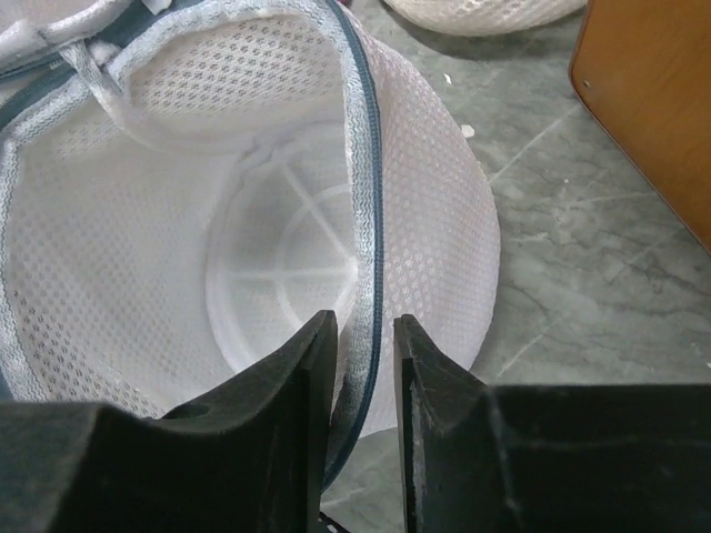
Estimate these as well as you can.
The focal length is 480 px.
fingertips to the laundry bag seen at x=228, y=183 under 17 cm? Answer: Yes.
